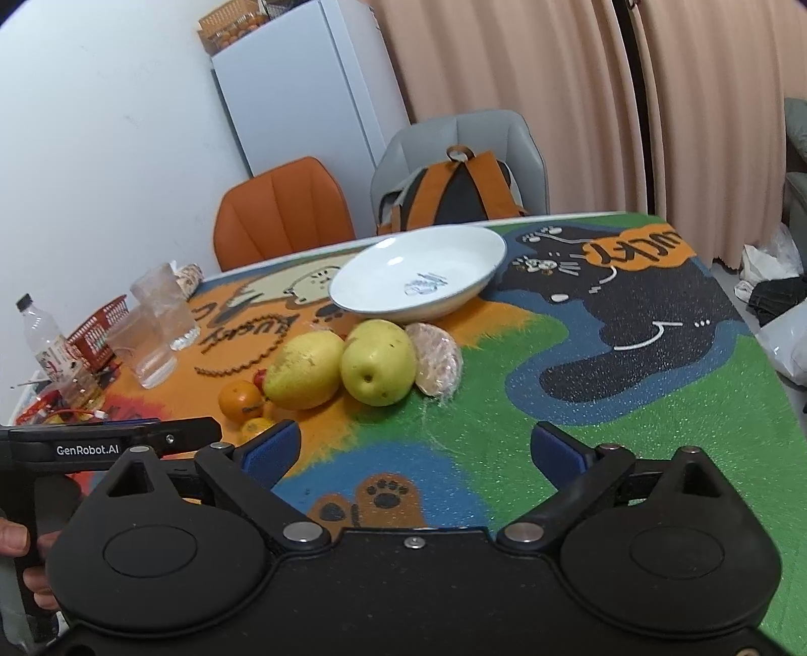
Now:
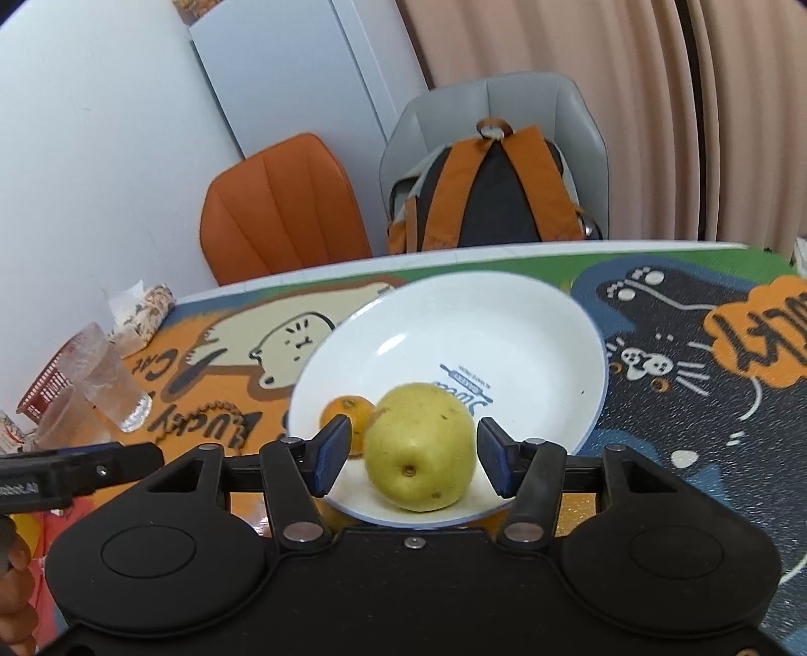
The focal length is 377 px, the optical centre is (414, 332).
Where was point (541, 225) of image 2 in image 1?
hidden
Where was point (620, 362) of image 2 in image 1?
[524, 265]
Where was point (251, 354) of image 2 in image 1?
[285, 292]
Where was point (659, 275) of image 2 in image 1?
[559, 229]
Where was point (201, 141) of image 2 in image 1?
[218, 158]
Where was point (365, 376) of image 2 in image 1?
[370, 281]
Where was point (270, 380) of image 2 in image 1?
[303, 299]
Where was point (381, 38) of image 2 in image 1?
[373, 79]
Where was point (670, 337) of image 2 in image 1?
[557, 253]
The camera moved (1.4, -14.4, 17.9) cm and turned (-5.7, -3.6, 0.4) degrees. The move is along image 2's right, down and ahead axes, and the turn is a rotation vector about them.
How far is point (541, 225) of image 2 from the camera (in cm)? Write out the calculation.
Match in image 1: hidden, so can't triangulate
Depth ~ 54.9 cm
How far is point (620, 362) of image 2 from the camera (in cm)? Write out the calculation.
Match in image 1: (524, 265)
Lens distortion: too large to triangulate
Depth ~ 23.5 cm
